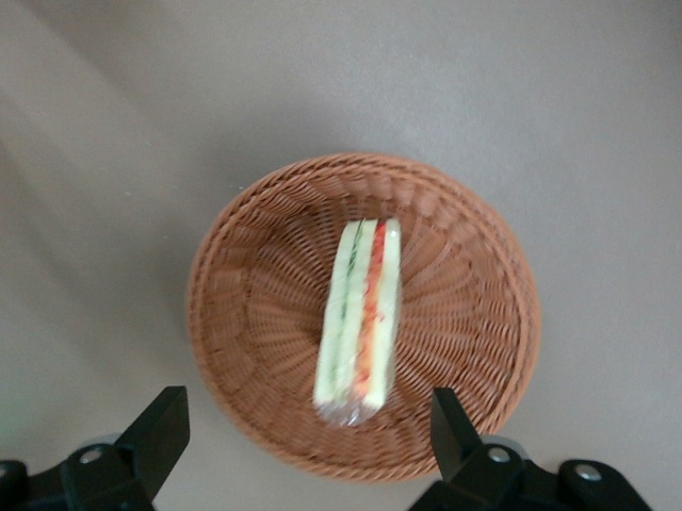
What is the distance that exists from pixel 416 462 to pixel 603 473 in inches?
12.26

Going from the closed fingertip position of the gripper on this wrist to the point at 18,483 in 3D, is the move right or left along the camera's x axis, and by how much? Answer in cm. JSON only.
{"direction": "left", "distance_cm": 6.5}

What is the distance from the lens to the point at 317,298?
38.5cm

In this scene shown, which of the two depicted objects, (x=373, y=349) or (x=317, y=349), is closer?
(x=373, y=349)

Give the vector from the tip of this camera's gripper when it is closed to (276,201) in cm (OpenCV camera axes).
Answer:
(-4.3, -10.1, 17.2)

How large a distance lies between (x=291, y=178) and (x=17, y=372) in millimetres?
399

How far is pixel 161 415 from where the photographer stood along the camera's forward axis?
12.6cm

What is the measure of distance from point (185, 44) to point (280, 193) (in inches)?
6.42

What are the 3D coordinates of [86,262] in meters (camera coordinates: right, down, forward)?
(-0.261, 0.001, 0.417)

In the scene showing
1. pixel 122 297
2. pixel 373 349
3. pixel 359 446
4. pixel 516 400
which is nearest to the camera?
pixel 373 349

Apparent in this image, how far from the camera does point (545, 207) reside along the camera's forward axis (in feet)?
1.174

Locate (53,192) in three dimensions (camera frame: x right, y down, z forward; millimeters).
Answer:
(-284, -68, 402)

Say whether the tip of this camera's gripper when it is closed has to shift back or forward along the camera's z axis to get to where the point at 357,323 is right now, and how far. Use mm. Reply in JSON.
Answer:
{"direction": "forward", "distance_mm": 132}

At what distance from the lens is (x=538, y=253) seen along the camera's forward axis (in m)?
0.368

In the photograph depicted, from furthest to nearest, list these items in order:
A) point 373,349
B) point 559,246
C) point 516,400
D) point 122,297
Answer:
point 122,297
point 559,246
point 516,400
point 373,349

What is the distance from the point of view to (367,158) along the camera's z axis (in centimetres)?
30.8

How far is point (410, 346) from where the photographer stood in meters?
0.387

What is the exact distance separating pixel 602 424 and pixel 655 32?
0.347 metres

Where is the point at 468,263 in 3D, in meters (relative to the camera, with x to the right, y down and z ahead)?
(0.109, 0.002, 0.362)

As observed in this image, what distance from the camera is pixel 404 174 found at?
305 mm

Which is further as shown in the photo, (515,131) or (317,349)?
(317,349)

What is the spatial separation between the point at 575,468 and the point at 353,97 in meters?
0.321

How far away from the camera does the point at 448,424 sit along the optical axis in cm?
12.1

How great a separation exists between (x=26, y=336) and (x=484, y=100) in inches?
20.49

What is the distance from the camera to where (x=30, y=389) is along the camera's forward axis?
0.462 metres

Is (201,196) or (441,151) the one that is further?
(201,196)

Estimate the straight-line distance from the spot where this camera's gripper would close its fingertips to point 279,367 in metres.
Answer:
0.251
